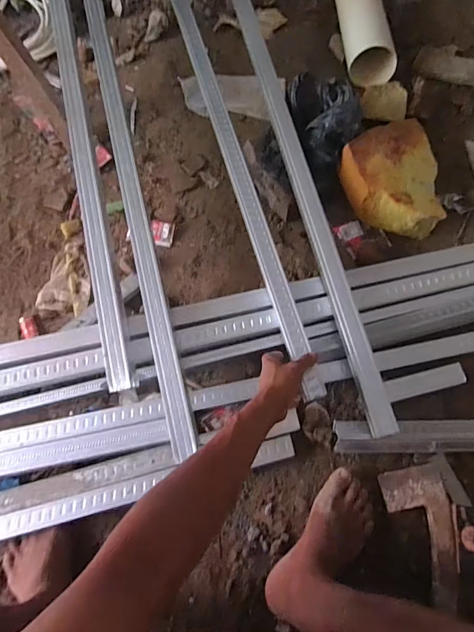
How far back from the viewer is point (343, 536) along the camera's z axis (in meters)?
0.58

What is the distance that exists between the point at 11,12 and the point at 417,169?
3.927 feet

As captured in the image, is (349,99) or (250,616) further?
(349,99)

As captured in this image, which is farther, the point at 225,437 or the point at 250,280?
the point at 250,280

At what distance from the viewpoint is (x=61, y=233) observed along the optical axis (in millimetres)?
896

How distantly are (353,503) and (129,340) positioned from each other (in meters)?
0.44

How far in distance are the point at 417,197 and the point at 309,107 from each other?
0.33 metres

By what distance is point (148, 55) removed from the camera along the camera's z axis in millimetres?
1061

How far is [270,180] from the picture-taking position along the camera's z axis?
0.82 m

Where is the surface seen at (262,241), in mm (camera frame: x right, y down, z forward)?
(48, -135, 685)

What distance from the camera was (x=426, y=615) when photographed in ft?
1.12

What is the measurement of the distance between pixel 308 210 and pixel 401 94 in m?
0.44

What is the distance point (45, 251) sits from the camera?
88.0 cm

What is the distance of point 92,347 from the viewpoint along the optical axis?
2.224 feet

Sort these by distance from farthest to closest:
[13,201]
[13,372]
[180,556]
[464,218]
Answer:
[13,201] → [464,218] → [13,372] → [180,556]

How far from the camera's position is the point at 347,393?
68.9 cm

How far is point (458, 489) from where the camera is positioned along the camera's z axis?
59.3 centimetres

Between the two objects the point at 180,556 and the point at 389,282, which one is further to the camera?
the point at 389,282

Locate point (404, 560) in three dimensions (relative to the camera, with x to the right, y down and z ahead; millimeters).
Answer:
(248, 357, 564)

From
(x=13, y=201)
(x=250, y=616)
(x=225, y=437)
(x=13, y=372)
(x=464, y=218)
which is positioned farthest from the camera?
(x=13, y=201)

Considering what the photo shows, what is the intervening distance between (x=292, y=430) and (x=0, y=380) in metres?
0.48

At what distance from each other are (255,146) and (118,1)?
74.6cm

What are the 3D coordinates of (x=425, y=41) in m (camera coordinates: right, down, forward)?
(0.515, -0.749, 0.981)
